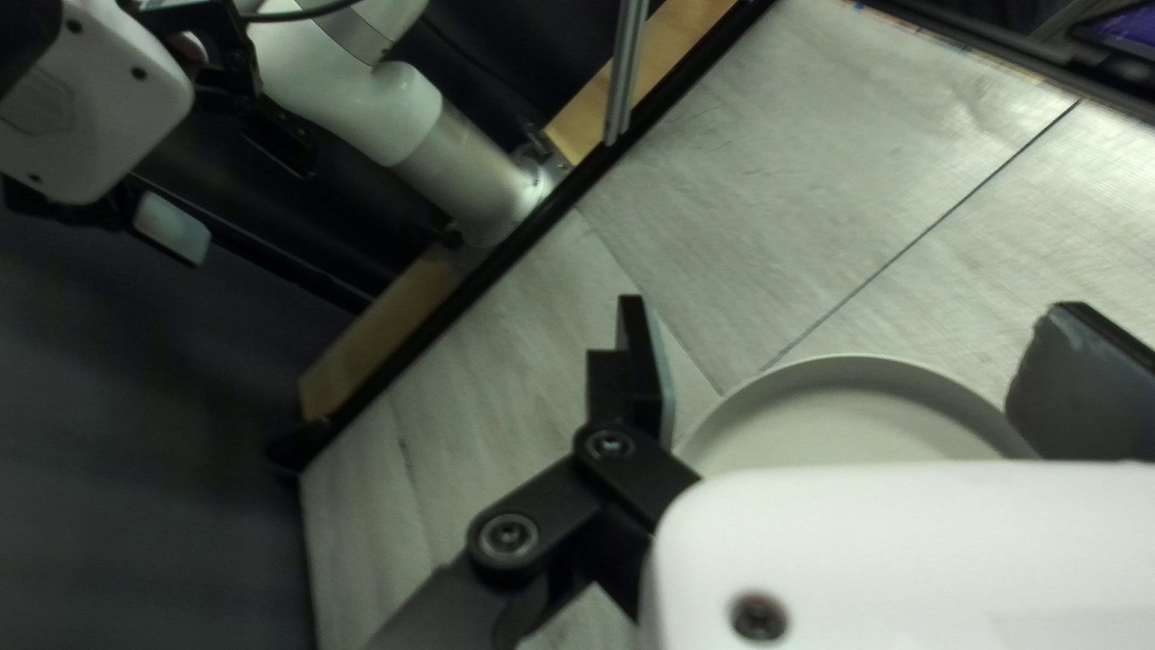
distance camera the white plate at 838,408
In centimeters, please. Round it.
around 44 centimetres
